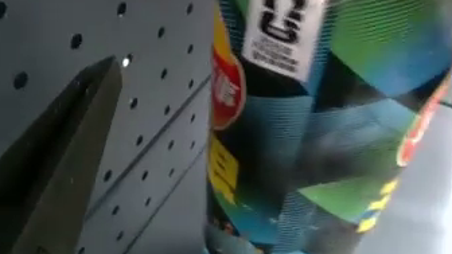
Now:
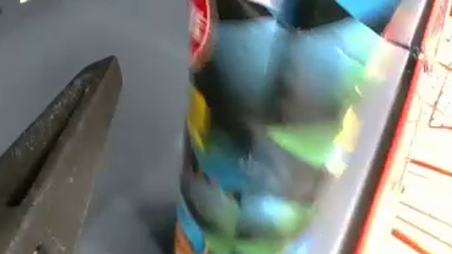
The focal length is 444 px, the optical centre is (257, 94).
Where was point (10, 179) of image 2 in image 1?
on the gripper
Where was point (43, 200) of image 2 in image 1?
on the gripper
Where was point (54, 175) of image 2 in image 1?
on the gripper
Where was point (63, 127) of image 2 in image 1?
on the gripper
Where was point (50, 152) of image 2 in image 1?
on the gripper
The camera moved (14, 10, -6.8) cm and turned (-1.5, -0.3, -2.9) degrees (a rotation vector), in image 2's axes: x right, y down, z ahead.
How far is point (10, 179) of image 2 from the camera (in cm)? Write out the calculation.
Match in image 1: it moves with the camera, so can't triangulate
Estimated depth ≈ 8.1 cm
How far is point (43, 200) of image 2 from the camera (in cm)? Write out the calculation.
Match in image 1: it moves with the camera, so can't triangulate
Estimated depth ≈ 8.0 cm
